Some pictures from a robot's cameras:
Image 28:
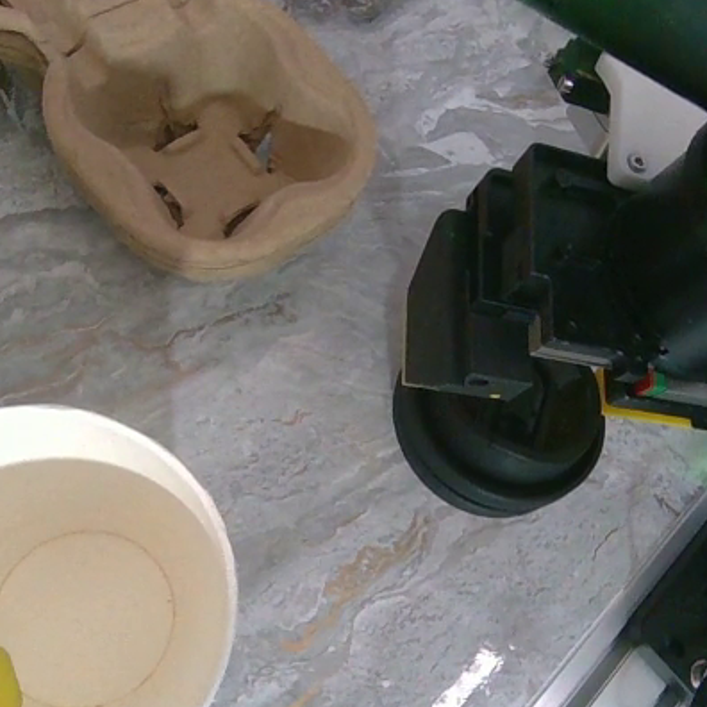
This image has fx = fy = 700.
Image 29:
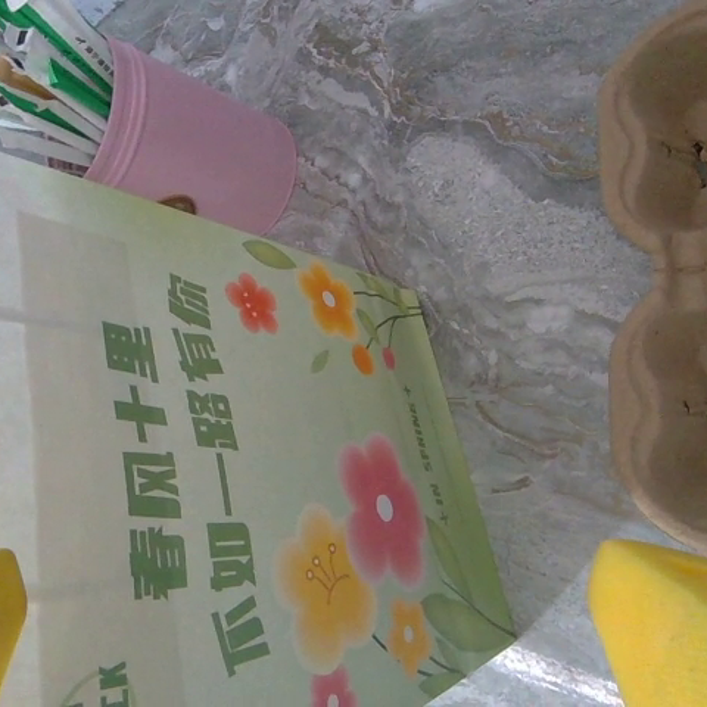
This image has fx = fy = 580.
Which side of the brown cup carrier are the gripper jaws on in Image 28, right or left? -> Right
